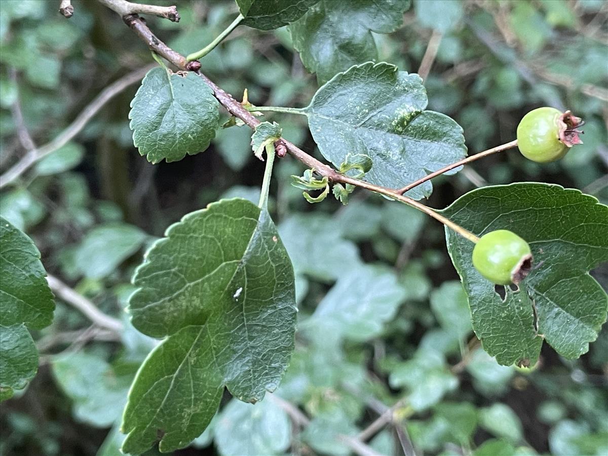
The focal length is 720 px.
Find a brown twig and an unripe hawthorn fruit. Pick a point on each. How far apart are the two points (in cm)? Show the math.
Brown twig: pixel (254, 121), depth ≈ 12.4 cm
Unripe hawthorn fruit: pixel (547, 134), depth ≈ 11.2 cm
Gap across the image ≈ 4.7 cm
Depth gap = 12.4 - 11.2 = 1.2 cm
Distance = sqrt(gap across the image^2 + depth gap^2) = sqrt(4.7^2 + 1.2^2) = 4.9 cm
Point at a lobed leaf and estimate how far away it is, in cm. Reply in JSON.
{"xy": [383, 126], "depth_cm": 13.1}
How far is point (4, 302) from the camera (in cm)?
12.6
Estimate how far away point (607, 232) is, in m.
0.123
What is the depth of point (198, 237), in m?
0.115
